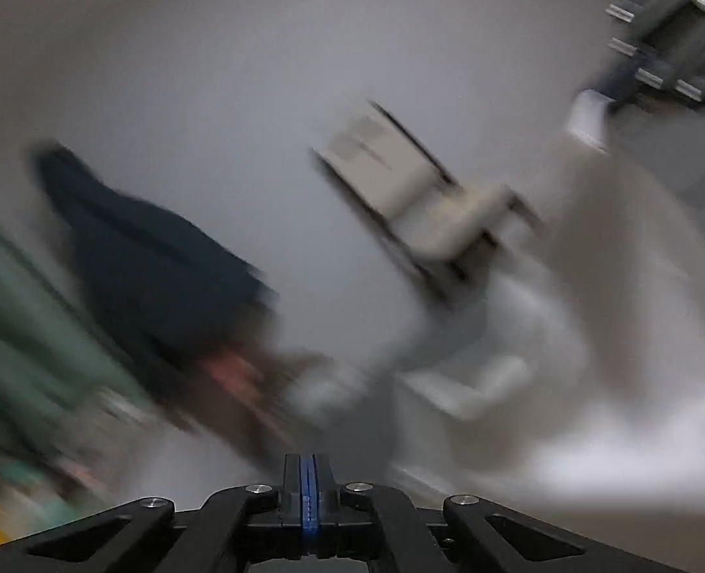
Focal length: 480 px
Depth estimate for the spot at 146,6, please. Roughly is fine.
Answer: In this image, the depth of the spot at 146,6 is roughly 1.8 m.
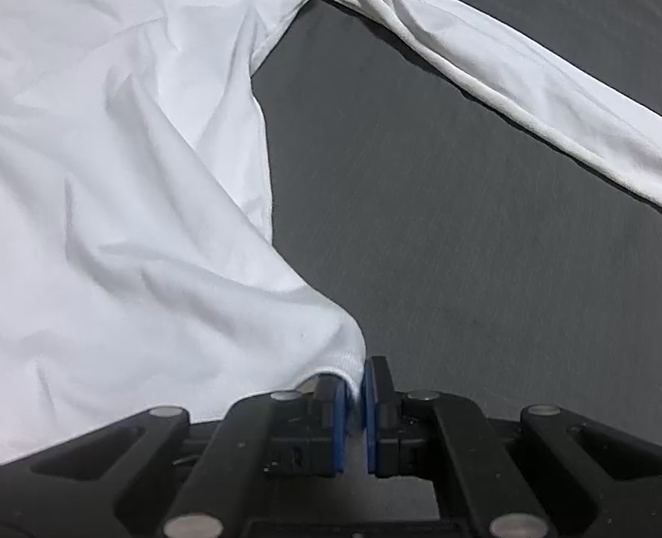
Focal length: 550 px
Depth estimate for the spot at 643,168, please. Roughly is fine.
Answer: In this image, the depth of the spot at 643,168 is roughly 0.3 m.
